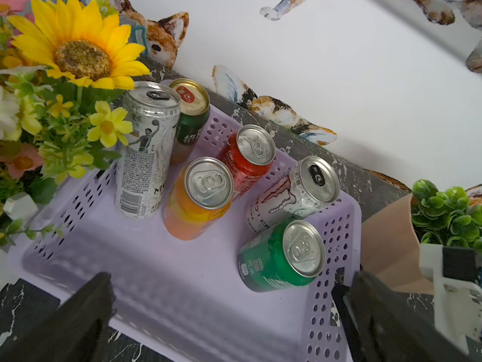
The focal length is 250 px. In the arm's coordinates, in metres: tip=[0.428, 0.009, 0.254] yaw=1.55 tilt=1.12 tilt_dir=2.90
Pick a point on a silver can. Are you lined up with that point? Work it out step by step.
Silver can: at (151, 103)
Going straight down, the gripper lands at: (149, 313)
Error right in the picture ≈ -0.047 m
Error up in the picture ≈ 0.154 m
Picture right, in the arm's axes = (cos(yaw), sin(yaw)) = (cos(1.55), sin(1.55)) = (0.021, 1.000)
Picture up, in the arm's axes = (-sin(yaw), cos(yaw)) = (-1.000, 0.021)
Move = error right × picture right + error up × picture up = -0.047 × (0.021, 1.000) + 0.154 × (-1.000, 0.021) = (-0.155, -0.044) m
Target = tip + move = (0.428, 0.009) + (-0.155, -0.044) = (0.273, -0.035) m
Length of the move = √((-0.155)² + (-0.044)²) = 0.161 m
Lined up (within 0.02 m)? 0.161 ≥ 0.02, so no
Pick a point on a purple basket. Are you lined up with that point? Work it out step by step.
Purple basket: at (188, 309)
Going straight down, the gripper lands at: (149, 313)
Error right in the picture ≈ 0.043 m
Error up in the picture ≈ 0.004 m
Picture right, in the arm's axes = (cos(yaw), sin(yaw)) = (cos(1.55), sin(1.55)) = (0.021, 1.000)
Picture up, in the arm's axes = (-sin(yaw), cos(yaw)) = (-1.000, 0.021)
Move = error right × picture right + error up × picture up = 0.043 × (0.021, 1.000) + 0.004 × (-1.000, 0.021) = (-0.003, 0.043) m
Target = tip + move = (0.428, 0.009) + (-0.003, 0.043) = (0.425, 0.052) m
Length of the move = √((-0.003)² + 0.043²) = 0.043 m
Lined up (within 0.02 m)? 0.043 ≥ 0.02, so no
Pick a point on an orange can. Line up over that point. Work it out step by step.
Orange can: at (203, 191)
Going straight down, the gripper lands at: (149, 313)
Error right in the picture ≈ 0.021 m
Error up in the picture ≈ 0.095 m
Picture right, in the arm's axes = (cos(yaw), sin(yaw)) = (cos(1.55), sin(1.55)) = (0.021, 1.000)
Picture up, in the arm's axes = (-sin(yaw), cos(yaw)) = (-1.000, 0.021)
Move = error right × picture right + error up × picture up = 0.021 × (0.021, 1.000) + 0.095 × (-1.000, 0.021) = (-0.095, 0.023) m
Target = tip + move = (0.428, 0.009) + (-0.095, 0.023) = (0.333, 0.032) m
Length of the move = √((-0.095)² + 0.023²) = 0.098 m
Lined up before moving (within 0.02 m)? 0.098 ≥ 0.02, so no
